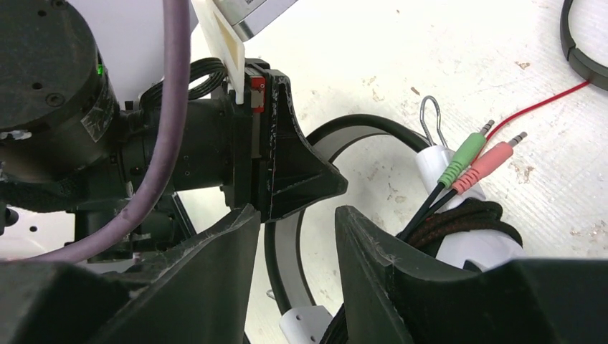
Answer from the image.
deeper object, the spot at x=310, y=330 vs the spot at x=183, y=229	The spot at x=183, y=229
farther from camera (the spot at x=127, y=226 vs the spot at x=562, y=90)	The spot at x=562, y=90
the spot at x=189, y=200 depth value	0.490 m
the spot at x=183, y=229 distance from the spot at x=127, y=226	0.396 m
